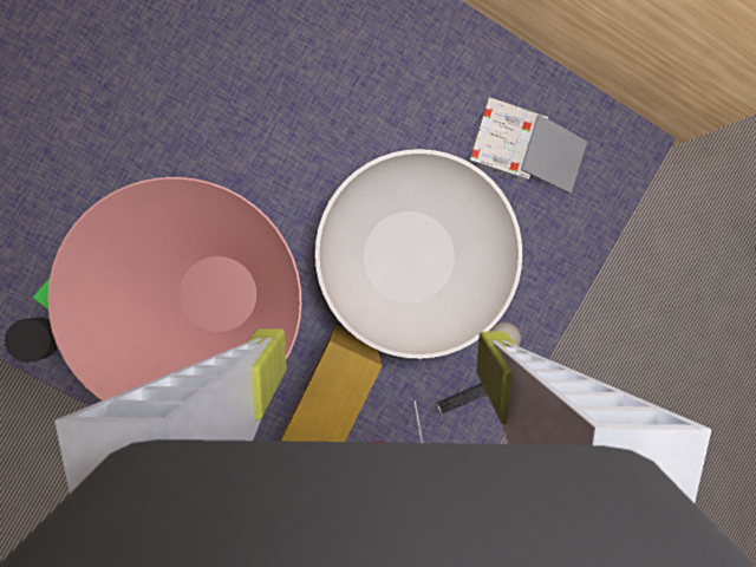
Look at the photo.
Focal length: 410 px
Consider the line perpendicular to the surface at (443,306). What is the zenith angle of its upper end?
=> 45 degrees.
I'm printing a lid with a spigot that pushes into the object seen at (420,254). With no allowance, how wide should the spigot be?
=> 9.0 in.
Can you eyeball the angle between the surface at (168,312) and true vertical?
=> 33 degrees.
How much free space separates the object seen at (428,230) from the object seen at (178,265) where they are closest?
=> 1.1 in.
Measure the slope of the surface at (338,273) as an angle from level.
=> 57 degrees.
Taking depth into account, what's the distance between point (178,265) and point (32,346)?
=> 8.2 in.
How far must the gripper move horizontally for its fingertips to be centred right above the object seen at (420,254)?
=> 3.2 in.
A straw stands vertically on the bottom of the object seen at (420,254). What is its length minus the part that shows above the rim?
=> 3.7 in.
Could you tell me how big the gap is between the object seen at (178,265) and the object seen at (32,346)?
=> 5.0 in.
